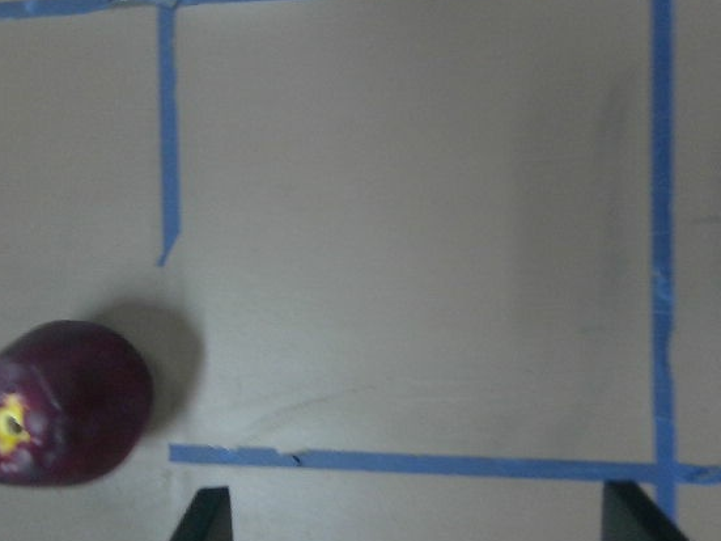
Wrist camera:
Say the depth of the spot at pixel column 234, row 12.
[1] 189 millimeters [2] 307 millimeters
[2]
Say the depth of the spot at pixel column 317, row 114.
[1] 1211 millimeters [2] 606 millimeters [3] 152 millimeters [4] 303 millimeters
[4]
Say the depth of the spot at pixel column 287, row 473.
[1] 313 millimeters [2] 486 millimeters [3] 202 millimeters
[1]
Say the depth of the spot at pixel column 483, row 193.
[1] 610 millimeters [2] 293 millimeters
[2]
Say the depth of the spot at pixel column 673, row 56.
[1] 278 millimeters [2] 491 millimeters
[1]
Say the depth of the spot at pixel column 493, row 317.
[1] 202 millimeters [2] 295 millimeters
[2]
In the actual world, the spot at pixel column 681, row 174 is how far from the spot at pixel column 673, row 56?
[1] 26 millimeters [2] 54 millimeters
[2]
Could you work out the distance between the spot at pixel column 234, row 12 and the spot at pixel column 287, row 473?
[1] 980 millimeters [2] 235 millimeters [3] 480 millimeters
[2]
